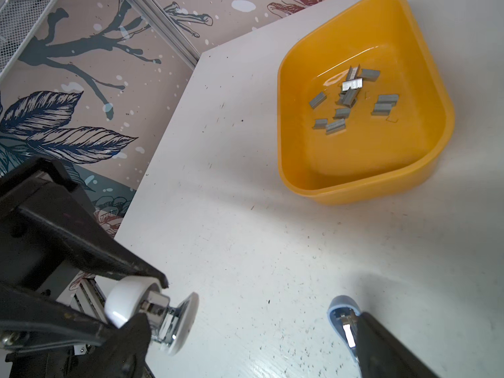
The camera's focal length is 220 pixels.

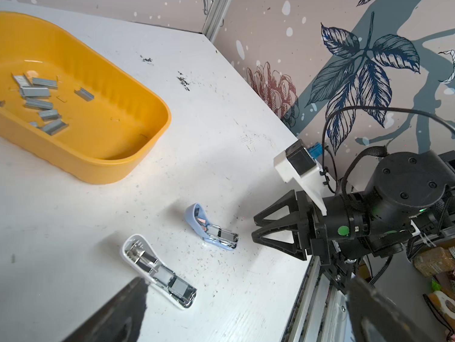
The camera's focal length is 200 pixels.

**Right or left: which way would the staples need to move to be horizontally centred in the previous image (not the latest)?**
Left

